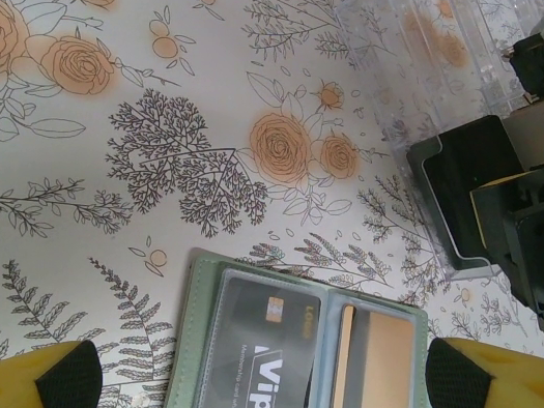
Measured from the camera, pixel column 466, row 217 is 25 centimeters away.
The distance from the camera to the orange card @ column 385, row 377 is 22 centimeters.
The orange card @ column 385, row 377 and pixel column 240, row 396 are 9 centimeters apart.
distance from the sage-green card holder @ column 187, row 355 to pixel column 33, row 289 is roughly 7 centimeters
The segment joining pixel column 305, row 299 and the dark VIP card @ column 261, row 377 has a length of 4 centimeters.
